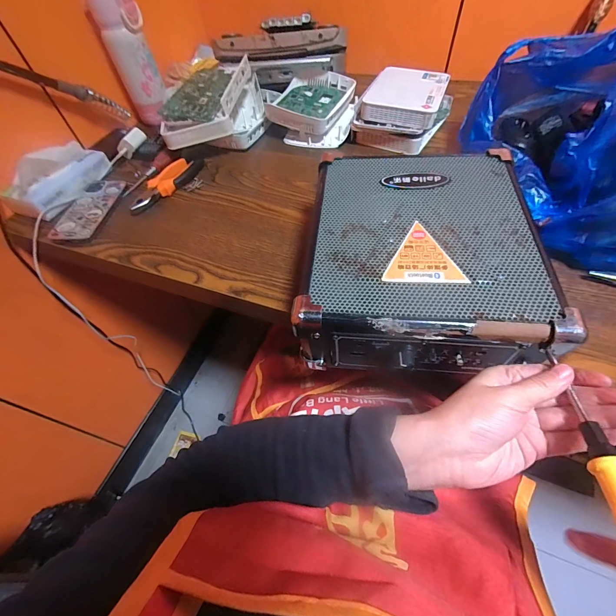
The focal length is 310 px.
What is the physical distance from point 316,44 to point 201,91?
0.791 feet

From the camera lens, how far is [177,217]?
477 millimetres

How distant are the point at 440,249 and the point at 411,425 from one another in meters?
0.155

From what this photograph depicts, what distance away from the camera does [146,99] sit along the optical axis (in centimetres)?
58.8

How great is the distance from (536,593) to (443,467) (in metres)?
0.083

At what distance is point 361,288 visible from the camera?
265 millimetres

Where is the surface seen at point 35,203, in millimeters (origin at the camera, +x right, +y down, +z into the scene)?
(-405, -156, 464)

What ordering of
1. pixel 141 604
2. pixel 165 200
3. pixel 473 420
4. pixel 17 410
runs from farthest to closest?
pixel 17 410
pixel 165 200
pixel 473 420
pixel 141 604

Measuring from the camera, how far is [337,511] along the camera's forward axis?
0.258 metres

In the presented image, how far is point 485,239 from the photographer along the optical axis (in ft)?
0.927

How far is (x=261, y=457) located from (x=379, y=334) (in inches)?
5.34

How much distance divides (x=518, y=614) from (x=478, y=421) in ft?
0.333

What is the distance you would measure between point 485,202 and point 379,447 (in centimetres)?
25.6

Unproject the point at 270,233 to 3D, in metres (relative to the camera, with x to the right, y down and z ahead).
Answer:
(-0.053, -0.106, 0.446)

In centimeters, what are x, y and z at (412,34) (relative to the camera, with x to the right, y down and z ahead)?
(21.3, -55.5, 63.4)

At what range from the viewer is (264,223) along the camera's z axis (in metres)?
0.455

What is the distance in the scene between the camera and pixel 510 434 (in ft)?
0.652

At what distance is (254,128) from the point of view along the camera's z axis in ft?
1.847

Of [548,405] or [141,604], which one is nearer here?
[141,604]

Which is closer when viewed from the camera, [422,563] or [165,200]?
[422,563]

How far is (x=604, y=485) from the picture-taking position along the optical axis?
17.1 cm

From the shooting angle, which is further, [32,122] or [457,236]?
[32,122]

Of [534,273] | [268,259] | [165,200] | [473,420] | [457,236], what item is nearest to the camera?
[473,420]
